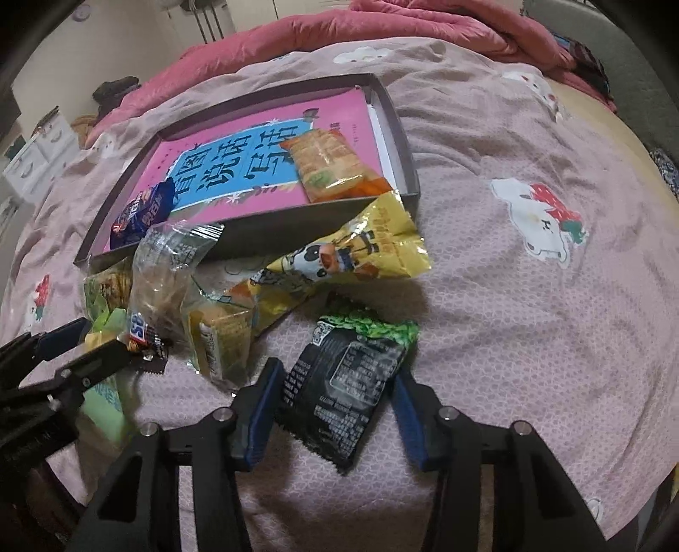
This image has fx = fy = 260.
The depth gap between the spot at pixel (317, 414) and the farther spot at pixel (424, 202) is 0.060m.
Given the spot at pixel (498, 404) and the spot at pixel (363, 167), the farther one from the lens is the spot at pixel (363, 167).
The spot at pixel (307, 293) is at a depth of 0.130m.
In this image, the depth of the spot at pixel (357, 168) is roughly 0.137m.
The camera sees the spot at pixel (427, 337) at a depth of 0.113m.
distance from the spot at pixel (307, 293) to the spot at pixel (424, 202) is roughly 0.095m
